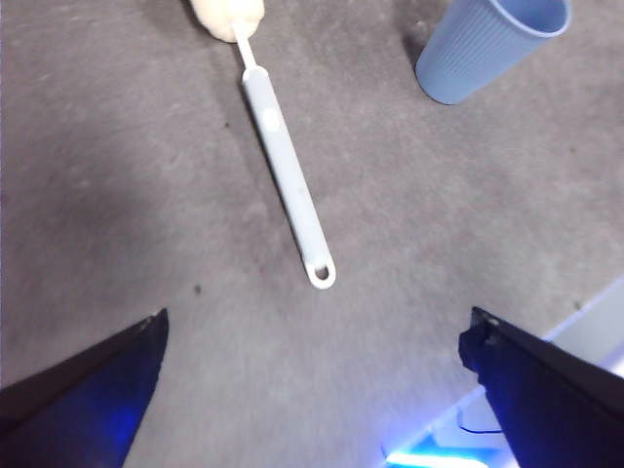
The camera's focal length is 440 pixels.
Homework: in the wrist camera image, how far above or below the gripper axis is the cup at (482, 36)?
0.093 metres up
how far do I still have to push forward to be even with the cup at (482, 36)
0.226 metres
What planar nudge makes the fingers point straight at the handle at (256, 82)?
0.045 metres to the left, 0.063 metres up
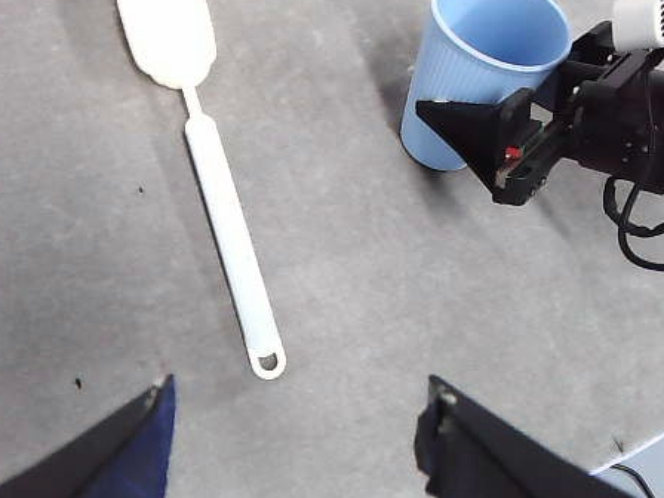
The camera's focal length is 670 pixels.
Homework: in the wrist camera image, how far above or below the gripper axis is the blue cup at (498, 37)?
0.057 metres up
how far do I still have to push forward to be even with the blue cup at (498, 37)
0.328 metres
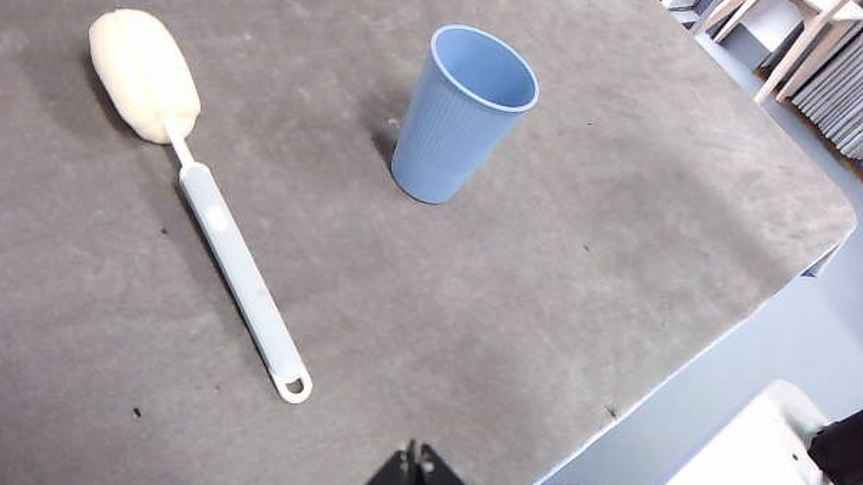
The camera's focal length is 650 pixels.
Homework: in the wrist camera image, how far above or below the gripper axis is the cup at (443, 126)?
0.050 metres up
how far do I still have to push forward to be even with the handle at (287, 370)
0.228 metres
